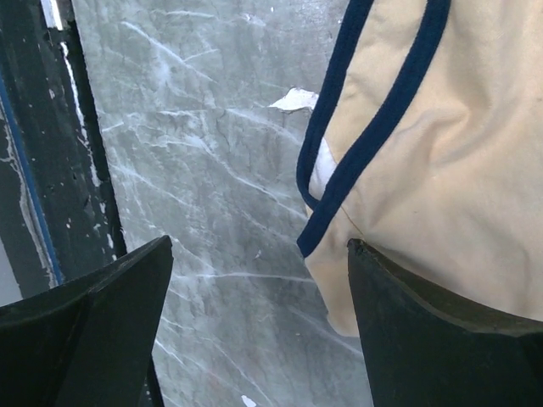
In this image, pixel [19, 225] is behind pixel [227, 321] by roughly 4.9 cm.
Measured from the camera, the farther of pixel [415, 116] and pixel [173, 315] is pixel [173, 315].
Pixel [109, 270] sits 10.9 cm from the camera.
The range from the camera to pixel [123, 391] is 10.4 cm.
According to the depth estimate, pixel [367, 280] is 11.7 cm from the camera.
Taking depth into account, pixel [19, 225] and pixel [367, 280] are 24.6 cm apart.
